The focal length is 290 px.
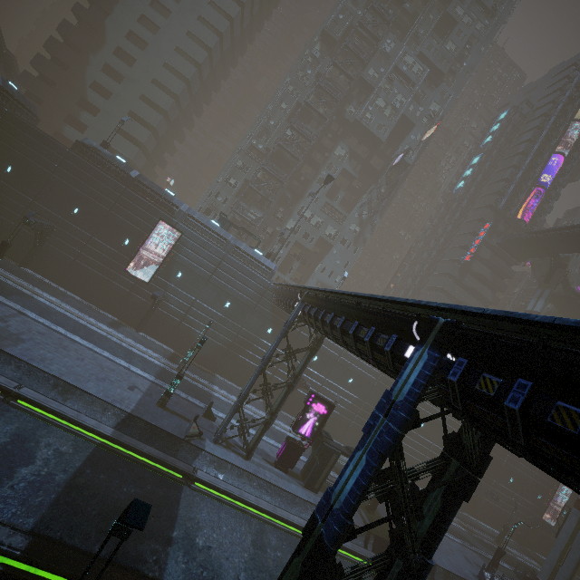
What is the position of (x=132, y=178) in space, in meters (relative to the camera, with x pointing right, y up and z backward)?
(-16.35, 11.54, -30.16)

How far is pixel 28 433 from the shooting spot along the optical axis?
13367mm

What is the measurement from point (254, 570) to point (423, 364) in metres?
14.1

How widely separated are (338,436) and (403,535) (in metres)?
30.6

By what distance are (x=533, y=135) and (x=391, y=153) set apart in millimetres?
27969

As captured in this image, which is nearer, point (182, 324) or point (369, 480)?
point (369, 480)

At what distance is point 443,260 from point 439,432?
31.1 meters

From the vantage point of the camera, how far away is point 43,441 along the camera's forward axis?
13.5 m

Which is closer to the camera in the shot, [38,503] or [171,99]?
[38,503]

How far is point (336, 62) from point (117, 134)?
1381 inches

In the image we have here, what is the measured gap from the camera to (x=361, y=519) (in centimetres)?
2172

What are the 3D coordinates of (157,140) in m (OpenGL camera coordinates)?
(-22.25, 24.98, -48.59)

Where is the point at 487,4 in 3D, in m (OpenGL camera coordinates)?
(36.43, 52.84, -53.59)

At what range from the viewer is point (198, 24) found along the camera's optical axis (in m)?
43.6

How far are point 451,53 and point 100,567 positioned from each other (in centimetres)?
7350

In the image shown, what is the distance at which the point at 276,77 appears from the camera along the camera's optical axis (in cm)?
7838

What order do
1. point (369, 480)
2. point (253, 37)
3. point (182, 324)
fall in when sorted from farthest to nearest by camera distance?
point (253, 37) > point (182, 324) > point (369, 480)

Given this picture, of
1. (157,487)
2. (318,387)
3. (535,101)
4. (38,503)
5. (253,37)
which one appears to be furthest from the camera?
(535,101)

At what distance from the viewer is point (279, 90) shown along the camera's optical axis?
49.6 metres

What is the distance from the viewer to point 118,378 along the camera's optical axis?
1992 cm

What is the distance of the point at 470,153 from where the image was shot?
65.0m

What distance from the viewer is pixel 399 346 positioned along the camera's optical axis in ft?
27.9

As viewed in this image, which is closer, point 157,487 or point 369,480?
point 369,480
